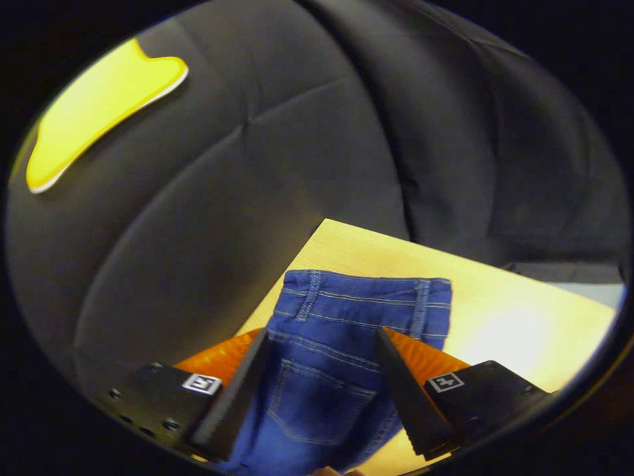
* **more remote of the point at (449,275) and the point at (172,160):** point at (449,275)
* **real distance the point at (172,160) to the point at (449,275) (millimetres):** 330
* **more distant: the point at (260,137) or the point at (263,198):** point at (263,198)
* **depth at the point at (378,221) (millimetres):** 473
